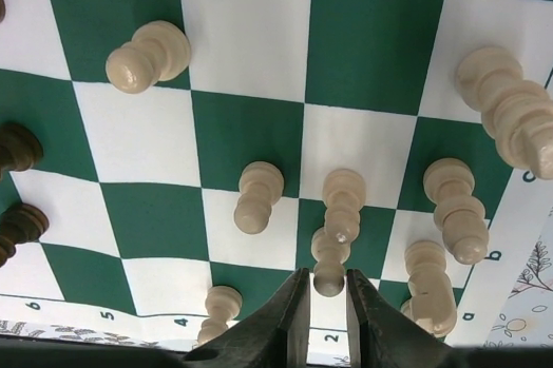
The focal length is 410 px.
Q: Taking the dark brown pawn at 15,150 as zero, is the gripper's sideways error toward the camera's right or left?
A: Right
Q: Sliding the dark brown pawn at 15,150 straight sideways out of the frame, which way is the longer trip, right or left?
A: Right
